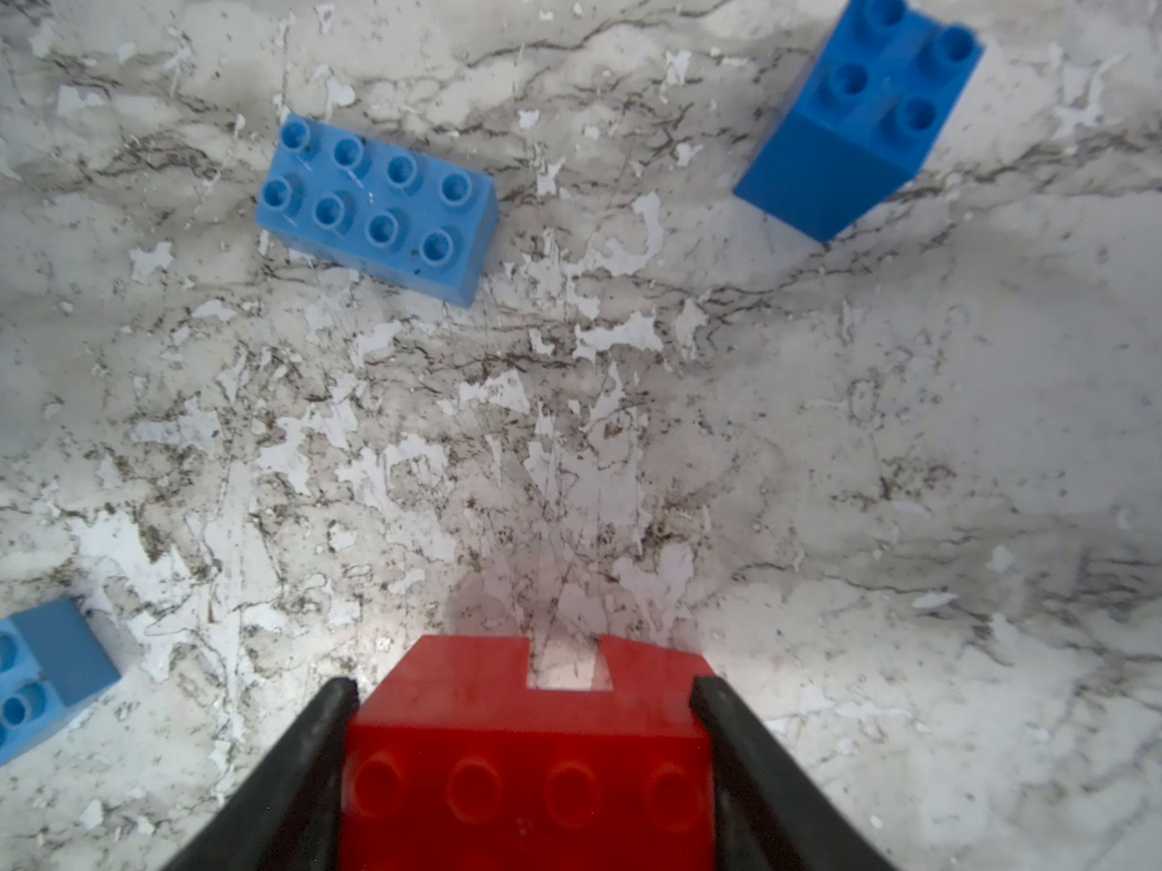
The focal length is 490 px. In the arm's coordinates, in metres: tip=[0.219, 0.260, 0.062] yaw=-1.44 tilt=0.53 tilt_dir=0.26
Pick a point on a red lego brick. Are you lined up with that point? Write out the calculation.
Red lego brick: at (545, 793)
Where the gripper would land: (515, 712)
Gap right in the picture ≈ 0.006 m
Gap up in the picture ≈ -0.002 m
Picture right, in the arm's axes = (cos(yaw), sin(yaw)) = (cos(-1.44), sin(-1.44)) = (0.130, -0.991)
Picture up, in the arm's axes = (-sin(yaw), cos(yaw)) = (0.991, 0.130)
Move = gap right × picture right + gap up × picture up = 0.006 × (0.130, -0.991) + (-0.002) × (0.991, 0.130) = (-0.001, -0.006) m
Target = tip + move = (0.219, 0.260) + (-0.001, -0.006) = (0.218, 0.254) m
Distance to move = √((-0.001)² + (-0.006)²) = 0.006 m
Lined up (within 0.02 m)? 0.006 < 0.02, so yes
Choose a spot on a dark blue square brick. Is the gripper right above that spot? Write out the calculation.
Dark blue square brick: at (869, 104)
Where the gripper would land: (515, 712)
Gap right in the picture ≈ 0.079 m
Gap up in the picture ≈ 0.124 m
Picture right, in the arm's axes = (cos(yaw), sin(yaw)) = (cos(-1.44), sin(-1.44)) = (0.130, -0.991)
Picture up, in the arm's axes = (-sin(yaw), cos(yaw)) = (0.991, 0.130)
Move = gap right × picture right + gap up × picture up = 0.079 × (0.130, -0.991) + 0.124 × (0.991, 0.130) = (0.133, -0.062) m
Target = tip + move = (0.219, 0.260) + (0.133, -0.062) = (0.352, 0.198) m
Distance to move = √(0.133² + (-0.062)²) = 0.147 m
Lined up (within 0.02 m)? 0.147 ≥ 0.02, so no
